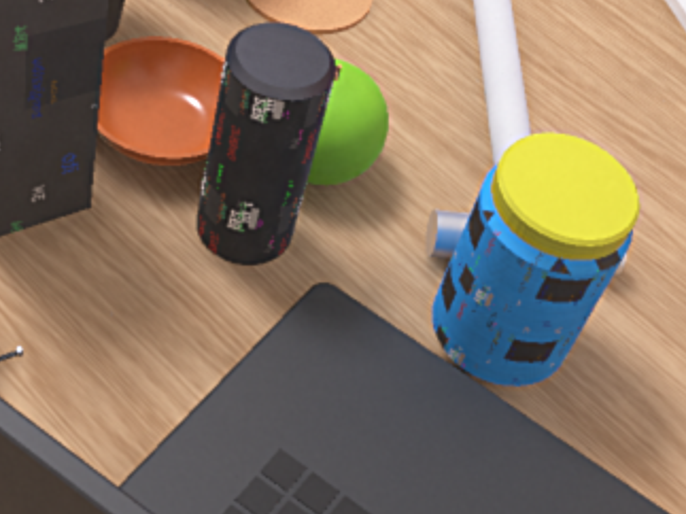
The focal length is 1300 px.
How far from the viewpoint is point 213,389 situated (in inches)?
25.13

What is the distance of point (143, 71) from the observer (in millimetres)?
761

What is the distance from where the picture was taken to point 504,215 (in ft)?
1.992

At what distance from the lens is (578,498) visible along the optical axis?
25.19 inches

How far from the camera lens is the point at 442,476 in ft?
2.074

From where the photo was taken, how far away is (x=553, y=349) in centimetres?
66.0

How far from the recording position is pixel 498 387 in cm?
68.6

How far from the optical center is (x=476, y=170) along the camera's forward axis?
0.781 metres

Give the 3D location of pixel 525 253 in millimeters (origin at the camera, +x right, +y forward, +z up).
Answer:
(85, 607, 2)

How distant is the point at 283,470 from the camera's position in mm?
616
